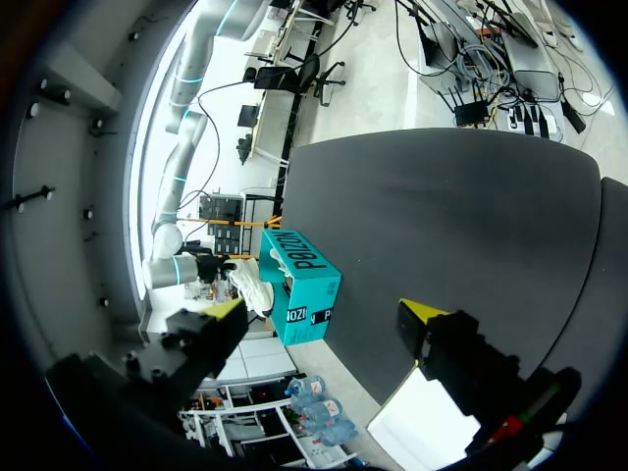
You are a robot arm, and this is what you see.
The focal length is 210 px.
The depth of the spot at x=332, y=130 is 217.2 cm.
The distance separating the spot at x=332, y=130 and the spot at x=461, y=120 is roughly 163.3 cm.
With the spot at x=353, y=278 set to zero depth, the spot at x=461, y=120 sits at 19.4 cm.
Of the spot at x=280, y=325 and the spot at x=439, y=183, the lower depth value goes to the spot at x=439, y=183.
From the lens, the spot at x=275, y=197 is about 327.0 cm away.
